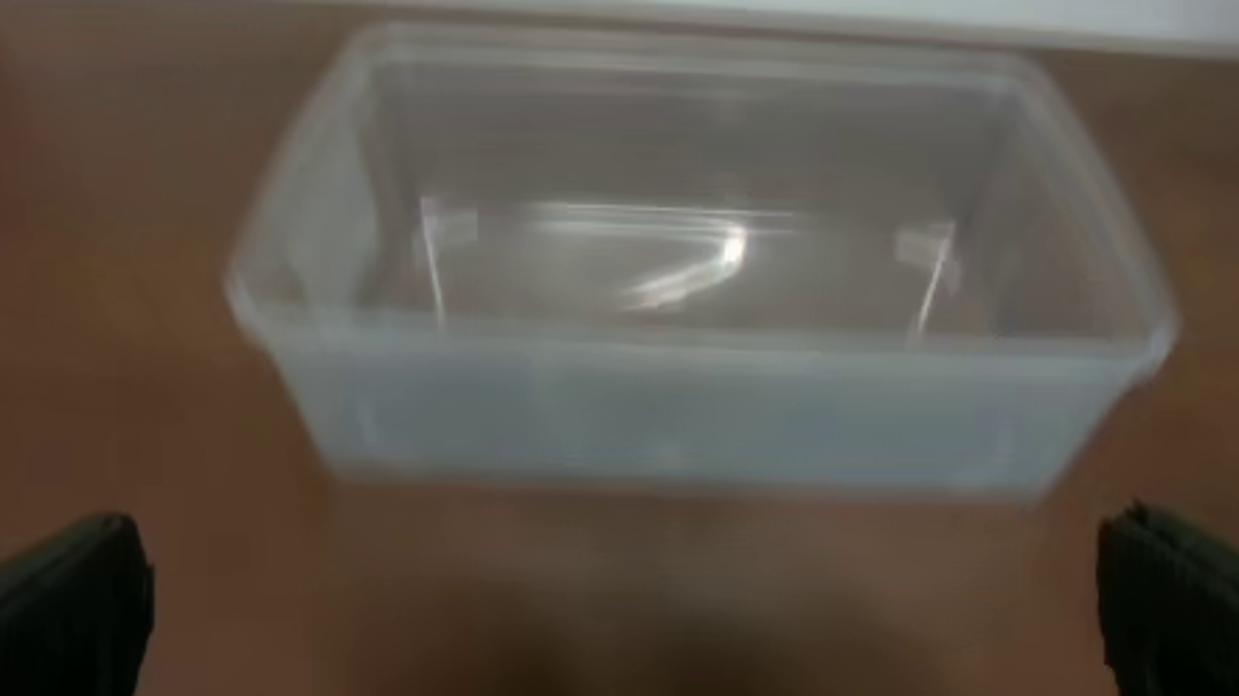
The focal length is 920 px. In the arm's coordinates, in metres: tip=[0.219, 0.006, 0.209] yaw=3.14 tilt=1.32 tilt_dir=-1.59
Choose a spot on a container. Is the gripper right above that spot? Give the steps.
Container: at (636, 256)
Spot straight below the gripper: below the picture
Error right in the picture ~ 0.000 m
Error up in the picture ~ 0.291 m
Picture right, in the arm's axes = (cos(yaw), sin(yaw)) = (cos(3.14), sin(3.14)) = (-1.000, 0.002)
Picture up, in the arm's axes = (-sin(yaw), cos(yaw)) = (-0.002, -1.000)
Move = error right * picture right + error up * picture up = 0.000 * (-1.000, 0.002) + 0.291 * (-0.002, -1.000) = (-0.001, -0.291) m
New position = tip + move = (0.219, 0.006) + (-0.001, -0.291) = (0.218, -0.285) m
Length of the move = sqrt((-0.001)**2 + (-0.291)**2) = 0.291 m
Lined up (within 0.02 m)? 0.291 >= 0.02, so no
